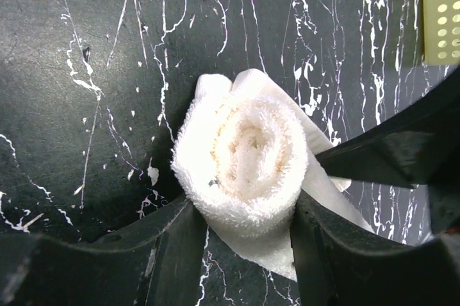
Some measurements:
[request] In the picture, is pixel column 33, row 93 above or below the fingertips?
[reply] Pixel column 33, row 93 appears above the fingertips in the picture.
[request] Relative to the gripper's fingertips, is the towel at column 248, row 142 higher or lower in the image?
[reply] In the image, the towel at column 248, row 142 appears higher than the gripper's fingertips.
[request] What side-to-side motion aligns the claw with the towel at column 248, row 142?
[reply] About 0.1 cm to the right, I think.
